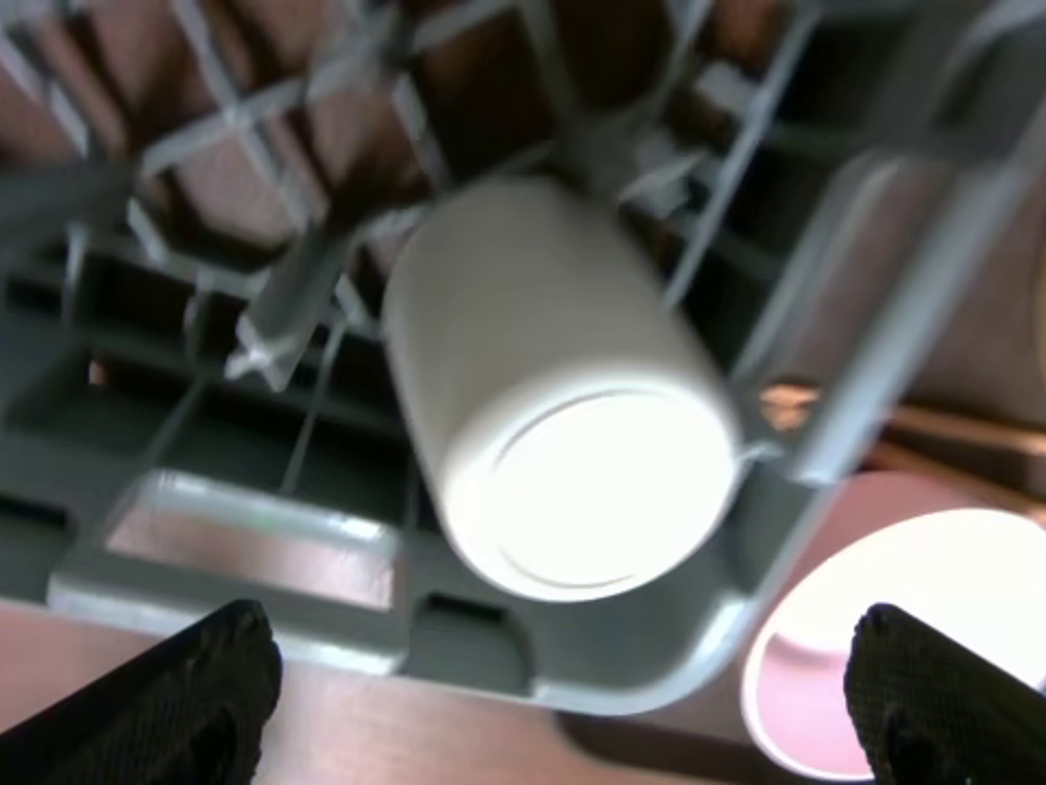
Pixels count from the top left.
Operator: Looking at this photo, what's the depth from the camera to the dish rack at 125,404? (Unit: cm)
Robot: 20 cm, roughly.
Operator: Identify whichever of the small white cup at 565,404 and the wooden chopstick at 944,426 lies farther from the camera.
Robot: The wooden chopstick is further.
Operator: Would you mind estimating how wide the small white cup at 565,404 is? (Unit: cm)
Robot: Close to 6 cm.
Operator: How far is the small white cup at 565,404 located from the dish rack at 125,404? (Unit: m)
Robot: Just about 0.14 m.
